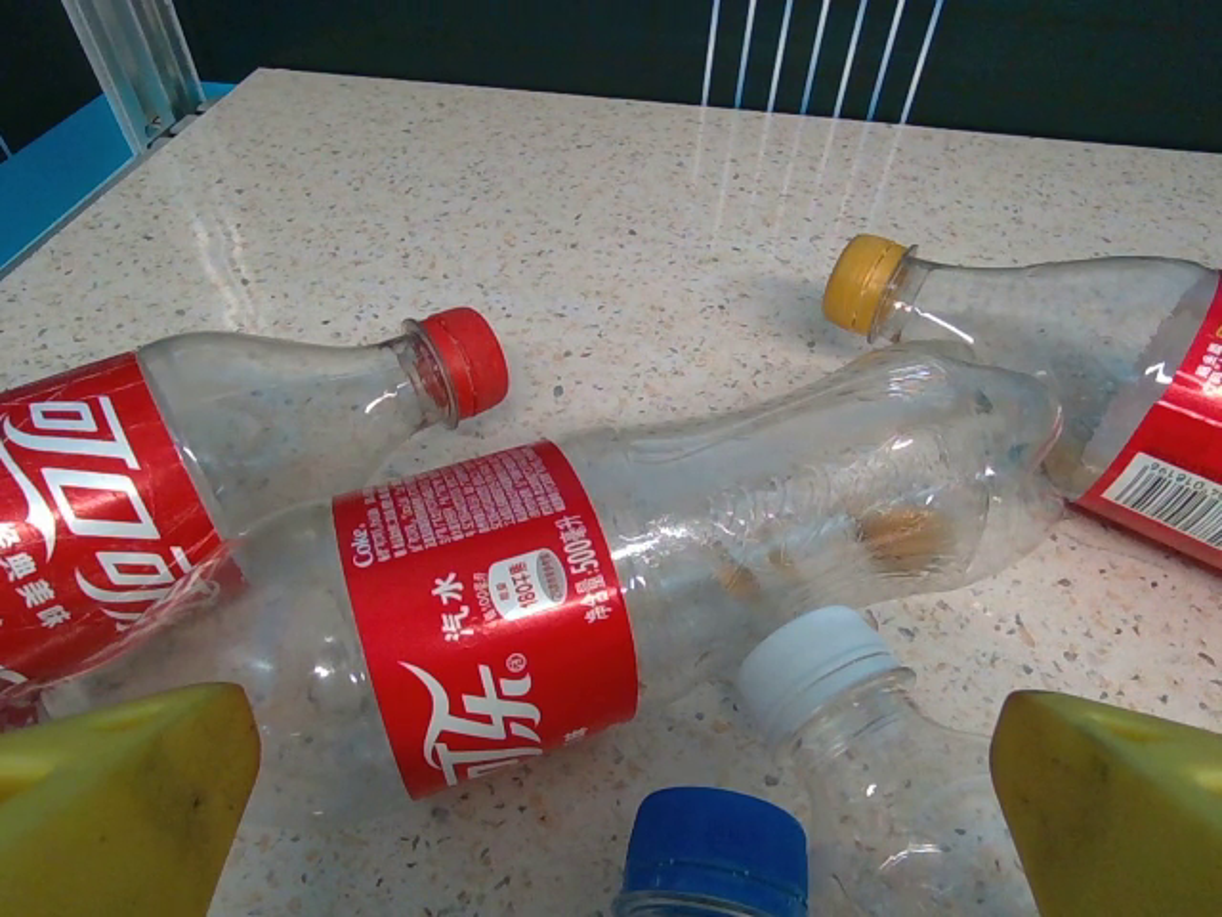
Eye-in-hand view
The white cap located at (x=825, y=650) reaches the blue cap located at (x=718, y=845) after moving, by the camera's directions, 2.4cm to the left, 2.4cm down and 2.5cm back.
Distance to the camera of the yellow-capped bottle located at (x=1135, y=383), compared with the blue cap located at (x=718, y=845): farther.
Toward the yellow-capped bottle, the blue cap located at (x=718, y=845) must move in the image in this vertical direction: up.
Since the blue cap located at (x=718, y=845) won't move, the yellow-capped bottle must go to the left in the image to meet it.
